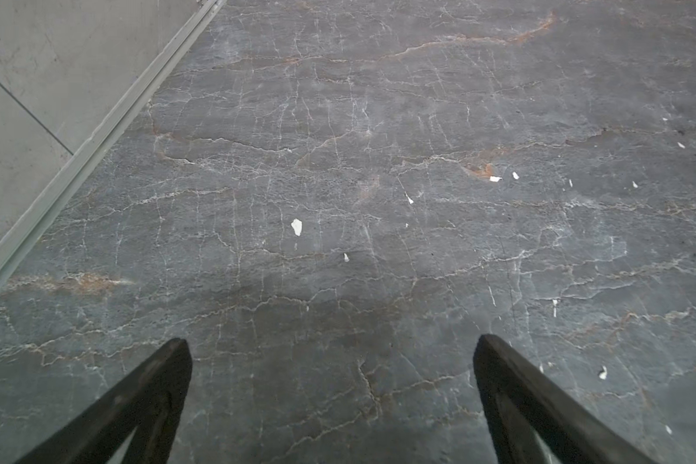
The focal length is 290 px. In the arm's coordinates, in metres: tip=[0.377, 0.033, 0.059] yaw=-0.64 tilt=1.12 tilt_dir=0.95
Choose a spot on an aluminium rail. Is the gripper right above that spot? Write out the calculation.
Aluminium rail: pixel (64, 178)
Where the gripper would land: (333, 388)
Offset right in the picture ≈ -0.238 m
Offset up in the picture ≈ 0.158 m
Picture right, in the arm's axes = (cos(yaw), sin(yaw)) = (cos(-0.64), sin(-0.64)) = (0.802, -0.597)
Picture up, in the arm's axes = (-sin(yaw), cos(yaw)) = (0.597, 0.802)
Move = offset right · picture right + offset up · picture up = -0.238 · (0.802, -0.597) + 0.158 · (0.597, 0.802) = (-0.097, 0.269) m
Goal = tip + move = (0.377, 0.033) + (-0.097, 0.269) = (0.280, 0.302) m
Distance to move = √((-0.097)² + 0.269²) = 0.286 m
Lined up (within 0.02 m)? 0.286 ≥ 0.02, so no
